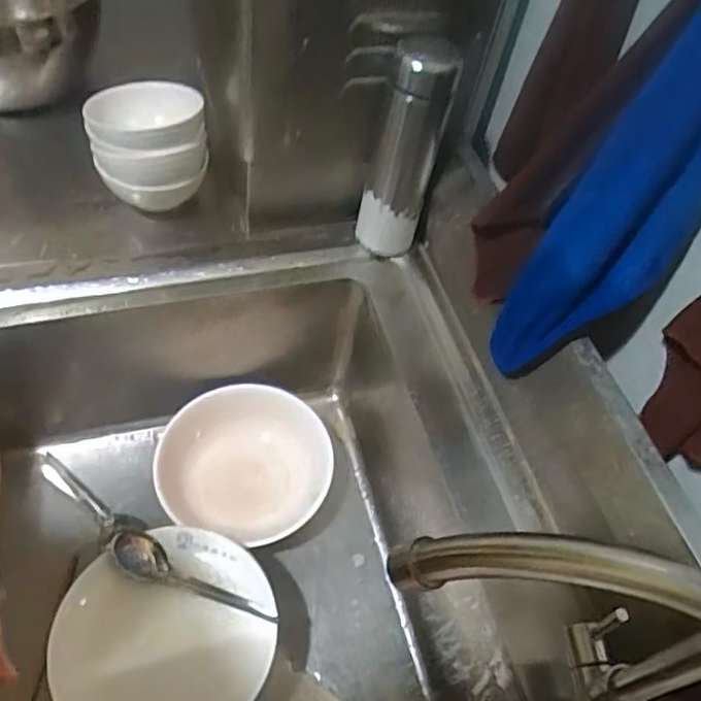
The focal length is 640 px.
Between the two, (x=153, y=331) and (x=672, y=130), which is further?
(x=153, y=331)

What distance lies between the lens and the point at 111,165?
653 millimetres

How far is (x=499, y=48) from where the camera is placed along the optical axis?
0.60 meters

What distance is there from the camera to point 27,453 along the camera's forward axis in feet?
2.46

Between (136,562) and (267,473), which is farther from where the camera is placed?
(267,473)

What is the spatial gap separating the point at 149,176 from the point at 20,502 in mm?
387

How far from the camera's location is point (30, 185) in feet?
2.53

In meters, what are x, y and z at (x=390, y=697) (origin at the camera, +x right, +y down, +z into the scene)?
(0.040, 0.350, 0.649)

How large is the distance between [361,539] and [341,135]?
1.452 feet

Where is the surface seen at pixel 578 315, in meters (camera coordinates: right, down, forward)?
(0.173, -0.026, 0.488)

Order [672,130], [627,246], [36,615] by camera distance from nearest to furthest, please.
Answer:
[672,130] < [627,246] < [36,615]

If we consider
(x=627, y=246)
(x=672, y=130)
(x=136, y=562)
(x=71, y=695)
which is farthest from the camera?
(x=136, y=562)

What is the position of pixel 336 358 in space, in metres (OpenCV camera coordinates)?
(-0.017, 0.010, 0.795)

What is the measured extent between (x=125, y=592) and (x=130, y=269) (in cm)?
31.5

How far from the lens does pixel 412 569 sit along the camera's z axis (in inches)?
10.71

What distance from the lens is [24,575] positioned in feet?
2.28

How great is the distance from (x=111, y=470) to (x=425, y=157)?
1.642ft

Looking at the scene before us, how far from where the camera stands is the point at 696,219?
428mm

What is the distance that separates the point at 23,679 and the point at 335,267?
511 mm

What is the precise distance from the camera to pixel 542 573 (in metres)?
0.24

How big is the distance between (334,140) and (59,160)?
338 mm

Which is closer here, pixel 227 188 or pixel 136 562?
pixel 136 562

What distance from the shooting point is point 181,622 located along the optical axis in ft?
1.98
